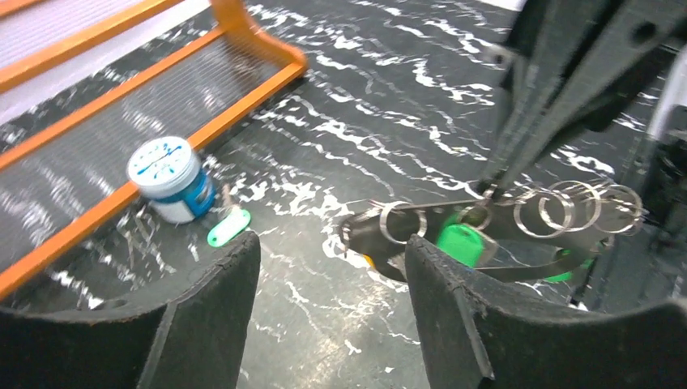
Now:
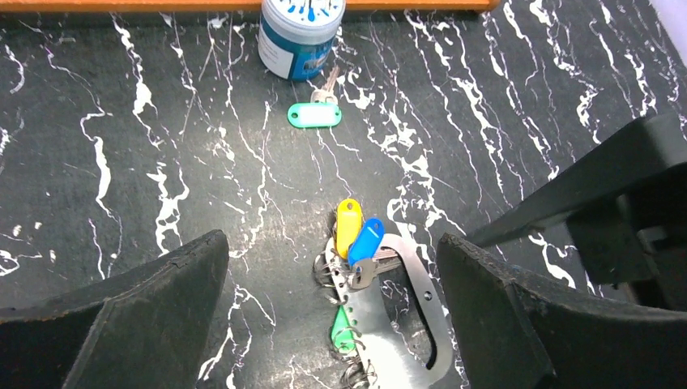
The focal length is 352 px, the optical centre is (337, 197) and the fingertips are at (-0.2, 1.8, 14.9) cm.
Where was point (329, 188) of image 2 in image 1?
[272, 269]
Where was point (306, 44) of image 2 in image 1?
[185, 188]
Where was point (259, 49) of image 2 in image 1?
[162, 215]
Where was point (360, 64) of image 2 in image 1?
[241, 170]
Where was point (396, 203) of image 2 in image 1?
[330, 242]
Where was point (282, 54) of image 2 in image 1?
[176, 206]
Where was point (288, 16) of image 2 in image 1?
[158, 181]
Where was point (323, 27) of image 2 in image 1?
[184, 169]
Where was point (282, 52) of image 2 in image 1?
[175, 205]
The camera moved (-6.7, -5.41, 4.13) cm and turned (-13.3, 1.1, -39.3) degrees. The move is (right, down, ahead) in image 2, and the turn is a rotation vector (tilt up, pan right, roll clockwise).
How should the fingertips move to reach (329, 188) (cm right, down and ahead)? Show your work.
Same point in image 1: (272, 269)
Lens distortion: small
Corrected for the turn = (272, 269) rotated by (13.3, -1.1, 39.3) degrees = (262, 133)
Parallax in x = 262 - 329 = -67 px
Pixels from centre = 262 - 337 = -75 px
Depth = (focal length * move right - pixels from centre * move ahead) / parallax = (352 * (-6.7) - (-75) * 4.13) / (-67) = (-2358.4 - (-309.75)) / (-67) = -2048.65 / (-67) = 30.6 cm
Right of the camera = (x - centre x) * depth / focal length = (329 - 337) * 30.6 / 352 = -0.7 cm
Down from the camera = (y - centre y) * depth / focal length = (188 - 197) * 30.6 / 352 = -0.8 cm
From the fingertips = (right, down, depth) - fingertips = (-0.7, -0.8, 30.6) - (-0.2, 1.8, 14.9) = (-0.5, -2.6, 15.7) cm
Between the fingers? no
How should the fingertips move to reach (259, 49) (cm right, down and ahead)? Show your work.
Same point in image 1: (162, 215)
Lens distortion: small
Corrected for the turn = (162, 215) rotated by (13.3, -1.1, 39.3) degrees = (202, 13)
Parallax in x = 202 - 259 = -57 px
Pixels from centre = 202 - 337 = -135 px
Depth = (focal length * move right - pixels from centre * move ahead) / parallax = (352 * (-6.7) - (-135) * 4.13) / (-57) = (-2358.4 - (-557.55)) / (-57) = -1800.85 / (-57) = 31.6 cm
Right of the camera = (x - centre x) * depth / focal length = (259 - 337) * 31.6 / 352 = -7.0 cm
Down from the camera = (y - centre y) * depth / focal length = (49 - 197) * 31.6 / 352 = -13.3 cm
From the fingertips = (right, down, depth) - fingertips = (-7.0, -13.3, 31.6) - (-0.2, 1.8, 14.9) = (-6.8, -15.1, 16.7) cm
Between the fingers? no
